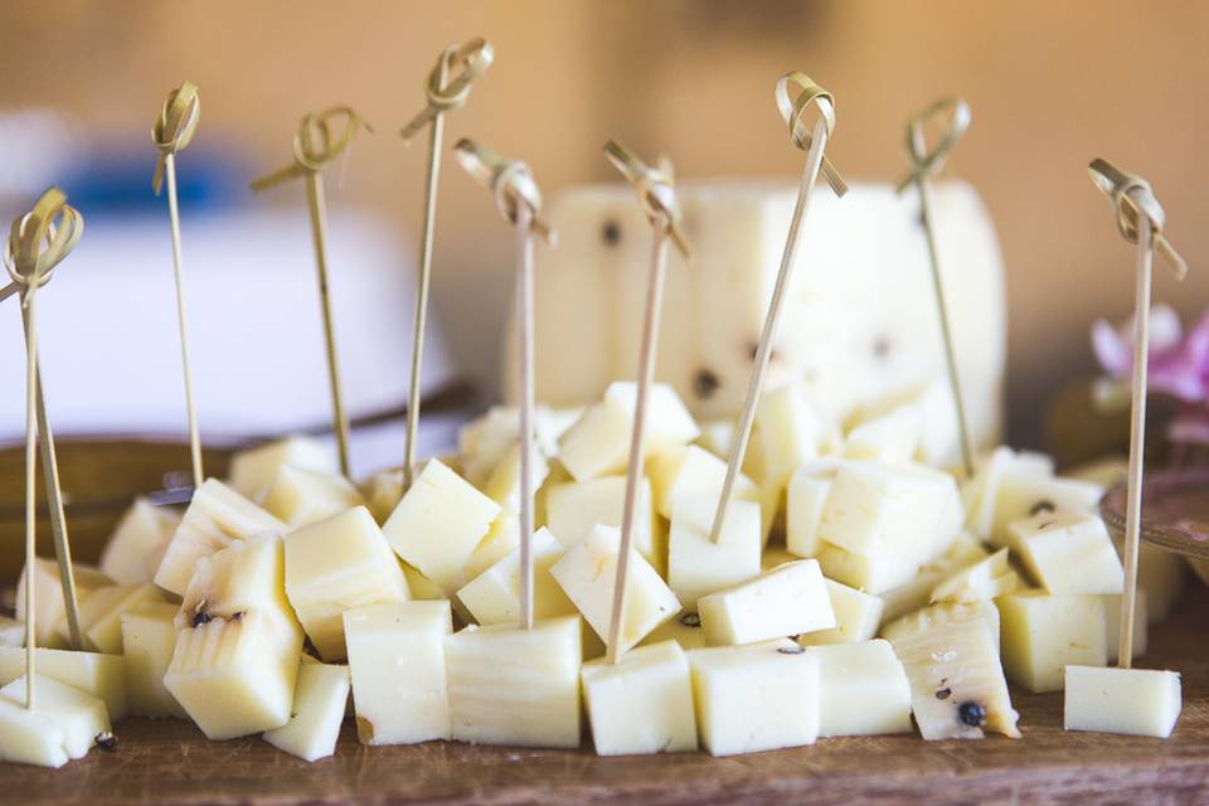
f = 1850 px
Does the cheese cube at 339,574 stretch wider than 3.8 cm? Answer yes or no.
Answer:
no
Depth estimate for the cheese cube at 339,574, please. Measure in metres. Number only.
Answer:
0.318
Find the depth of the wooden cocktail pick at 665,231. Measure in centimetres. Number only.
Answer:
29.8
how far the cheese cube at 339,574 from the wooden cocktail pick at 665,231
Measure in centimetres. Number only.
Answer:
8.2
